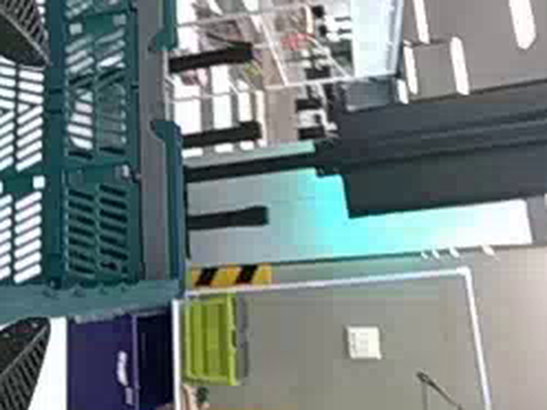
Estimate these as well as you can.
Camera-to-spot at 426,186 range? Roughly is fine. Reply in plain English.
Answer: It's about 1.4 metres away.
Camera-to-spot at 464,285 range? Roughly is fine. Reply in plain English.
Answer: It's about 2.0 metres away.
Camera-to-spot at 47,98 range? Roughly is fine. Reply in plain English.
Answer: It's about 0.5 metres away.
